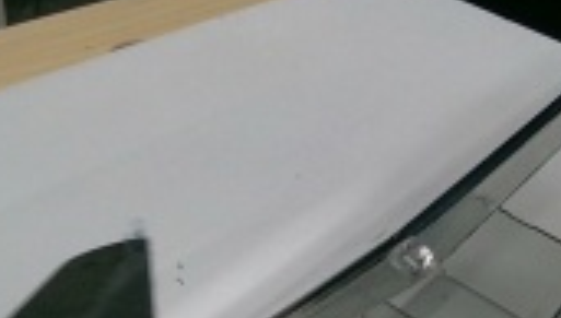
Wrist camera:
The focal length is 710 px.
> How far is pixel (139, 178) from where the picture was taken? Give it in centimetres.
34.3 centimetres
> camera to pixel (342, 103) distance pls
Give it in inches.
16.8 inches
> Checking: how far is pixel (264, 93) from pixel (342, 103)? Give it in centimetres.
4.7 centimetres
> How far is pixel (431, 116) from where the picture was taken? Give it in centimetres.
42.8 centimetres
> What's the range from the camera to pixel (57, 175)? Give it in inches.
13.3 inches
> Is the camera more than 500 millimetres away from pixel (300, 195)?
no
